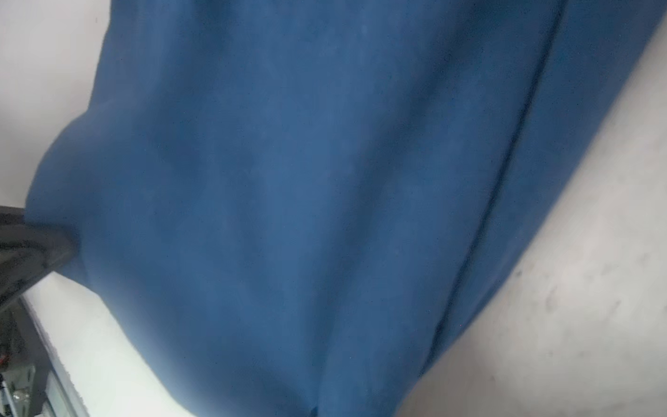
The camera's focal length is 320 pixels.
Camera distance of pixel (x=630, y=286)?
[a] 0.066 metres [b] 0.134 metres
a
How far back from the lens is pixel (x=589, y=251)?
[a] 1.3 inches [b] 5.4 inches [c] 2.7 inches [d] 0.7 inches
c
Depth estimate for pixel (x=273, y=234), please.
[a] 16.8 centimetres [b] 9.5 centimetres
b
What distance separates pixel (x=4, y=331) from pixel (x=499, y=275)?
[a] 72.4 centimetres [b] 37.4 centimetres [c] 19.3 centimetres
b
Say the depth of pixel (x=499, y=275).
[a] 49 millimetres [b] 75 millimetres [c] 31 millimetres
b
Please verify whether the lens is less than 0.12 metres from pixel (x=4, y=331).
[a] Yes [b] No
b
